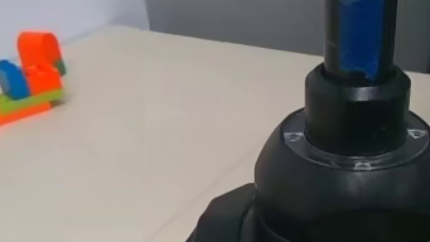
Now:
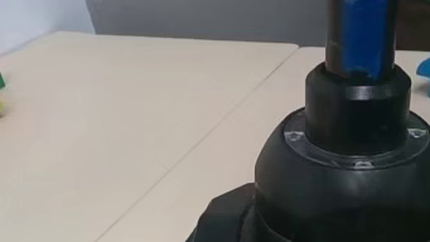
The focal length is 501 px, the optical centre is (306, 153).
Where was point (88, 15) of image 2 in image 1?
[145, 12]
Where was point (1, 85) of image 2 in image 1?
[63, 72]
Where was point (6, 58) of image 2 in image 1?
[68, 47]
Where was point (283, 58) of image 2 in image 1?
hidden
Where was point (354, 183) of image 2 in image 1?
moved
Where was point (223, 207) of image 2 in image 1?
on the gripper
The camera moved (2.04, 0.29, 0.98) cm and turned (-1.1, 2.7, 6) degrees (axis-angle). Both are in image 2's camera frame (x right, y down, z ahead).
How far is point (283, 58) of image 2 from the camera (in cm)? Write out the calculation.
Match in image 1: hidden, so can't triangulate
Depth ≈ 55.4 cm
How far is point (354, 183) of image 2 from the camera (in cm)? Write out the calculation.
Match in image 1: it moved, so can't triangulate
Depth ≈ 7.2 cm
